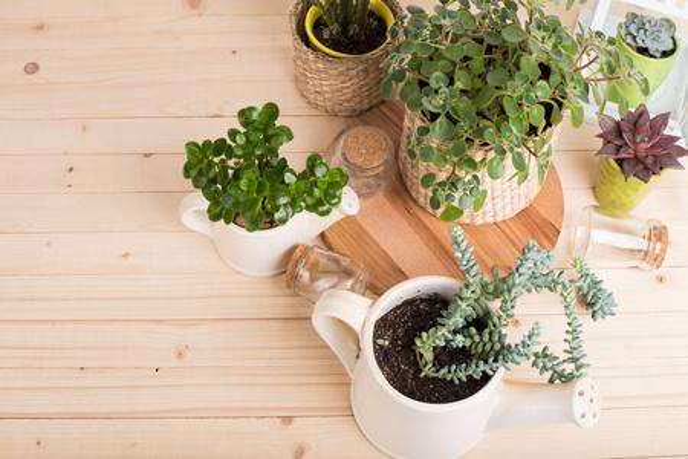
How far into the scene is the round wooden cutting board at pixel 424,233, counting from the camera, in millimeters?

1067 mm

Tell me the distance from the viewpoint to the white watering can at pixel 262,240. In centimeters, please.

100.5 cm

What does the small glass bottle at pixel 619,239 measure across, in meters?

0.058 m

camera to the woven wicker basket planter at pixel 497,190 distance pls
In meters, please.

1.016 m

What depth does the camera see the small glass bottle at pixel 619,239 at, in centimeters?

107.0 cm

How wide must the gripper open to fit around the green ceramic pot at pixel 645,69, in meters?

0.063 m

